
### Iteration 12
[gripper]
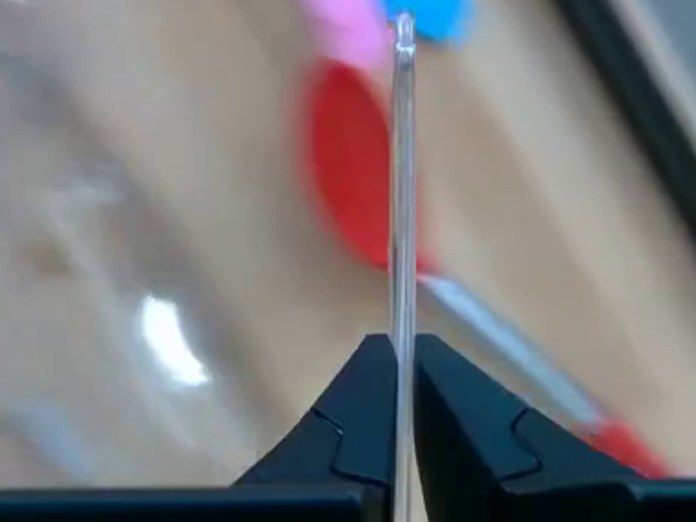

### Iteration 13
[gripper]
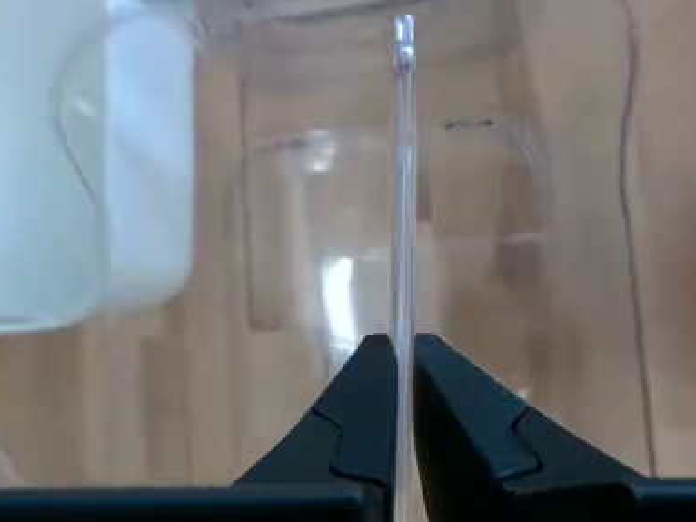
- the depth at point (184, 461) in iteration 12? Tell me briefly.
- Approximately 28.6cm.

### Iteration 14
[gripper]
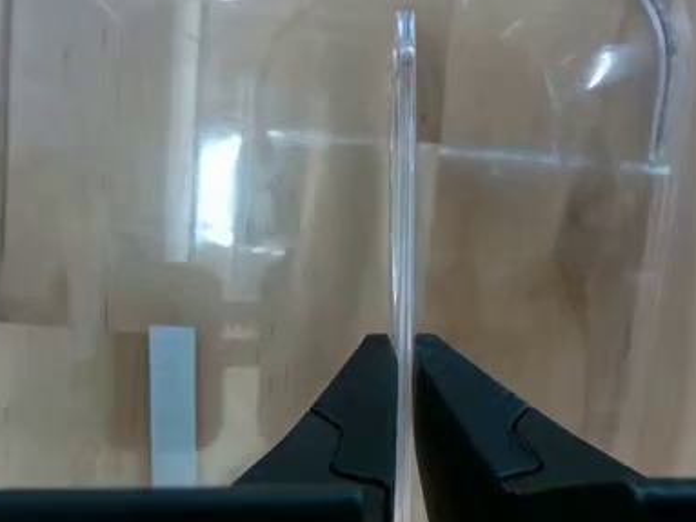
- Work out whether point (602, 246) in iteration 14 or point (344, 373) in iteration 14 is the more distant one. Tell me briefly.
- Point (602, 246) in iteration 14 is farther.
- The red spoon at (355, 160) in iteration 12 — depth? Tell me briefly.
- About 26.1cm.
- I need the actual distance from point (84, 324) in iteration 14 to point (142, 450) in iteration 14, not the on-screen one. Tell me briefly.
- Close to 2.9cm.
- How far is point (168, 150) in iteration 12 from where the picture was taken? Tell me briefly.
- 29.2cm, roughly.
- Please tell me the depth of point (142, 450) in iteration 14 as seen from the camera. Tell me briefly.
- It's roughly 12.4cm from the lens.
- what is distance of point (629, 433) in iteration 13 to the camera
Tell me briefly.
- Approximately 24.2cm.
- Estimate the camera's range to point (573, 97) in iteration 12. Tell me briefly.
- It's roughly 29.9cm from the lens.
